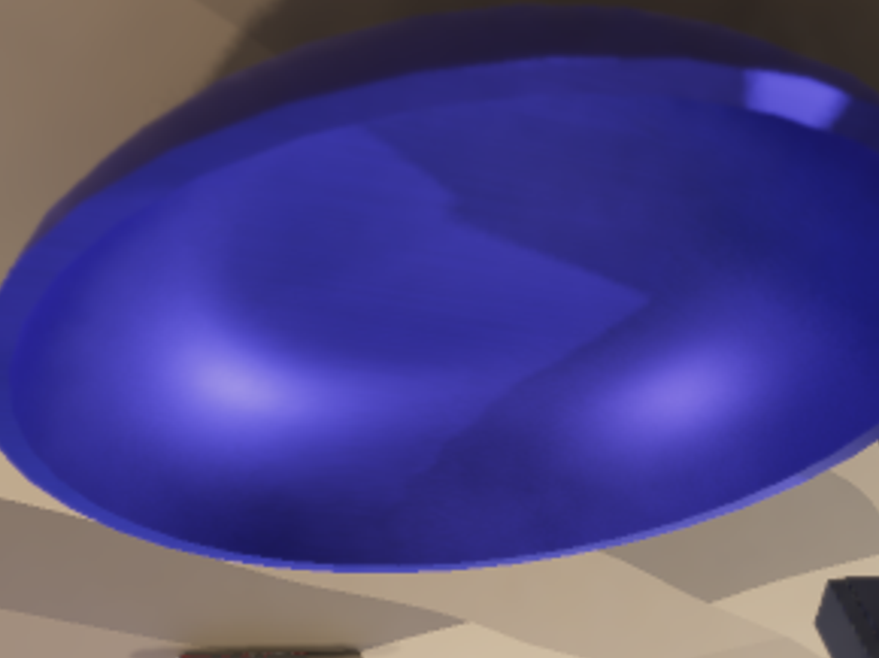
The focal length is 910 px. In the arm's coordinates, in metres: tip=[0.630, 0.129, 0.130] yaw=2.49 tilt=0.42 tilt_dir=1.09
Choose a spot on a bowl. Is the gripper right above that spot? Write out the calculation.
Bowl: at (486, 295)
Going straight down, the gripper lands at: (365, 309)
Gap right in the image ≈ 0.014 m
Gap up in the image ≈ 0.001 m
Image right, in the arm's axes = (cos(yaw), sin(yaw)) = (cos(2.49), sin(2.49)) = (-0.795, 0.606)
Image up, in the arm's axes = (-sin(yaw), cos(yaw)) = (-0.606, -0.795)
Move = gap right × image right + gap up × image up = 0.014 × (-0.795, 0.606) + 0.001 × (-0.606, -0.795) = (-0.012, 0.008) m
New position = tip + move = (0.630, 0.129) + (-0.012, 0.008) = (0.618, 0.137) m
Distance to move = √((-0.012)² + 0.008²) = 0.014 m
Lined up (within 0.02 m)? 0.014 < 0.02, so yes
